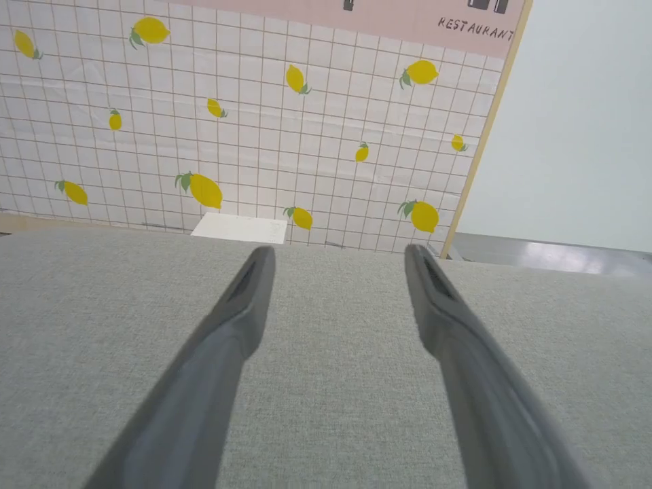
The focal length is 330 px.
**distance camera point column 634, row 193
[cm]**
109.1 centimeters

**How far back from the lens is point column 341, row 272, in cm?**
34.9 centimeters

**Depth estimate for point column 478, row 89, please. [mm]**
748 millimeters

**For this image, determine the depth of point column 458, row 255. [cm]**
101.3 centimeters

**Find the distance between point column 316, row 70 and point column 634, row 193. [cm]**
116.0 centimeters

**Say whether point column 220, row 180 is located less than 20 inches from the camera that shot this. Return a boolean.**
false

